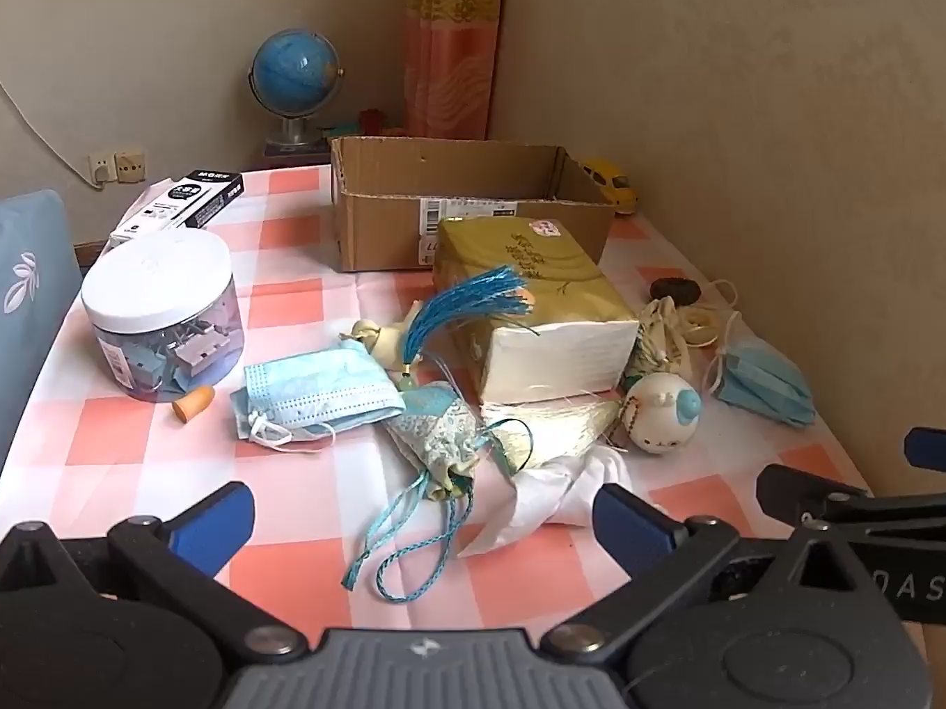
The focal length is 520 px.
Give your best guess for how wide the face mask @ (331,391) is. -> 4.7 cm
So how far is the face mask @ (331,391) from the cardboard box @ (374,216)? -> 16.4 cm
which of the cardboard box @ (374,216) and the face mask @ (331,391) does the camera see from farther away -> the cardboard box
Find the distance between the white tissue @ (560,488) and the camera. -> 23.1 cm
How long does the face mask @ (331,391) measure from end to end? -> 8.9 cm
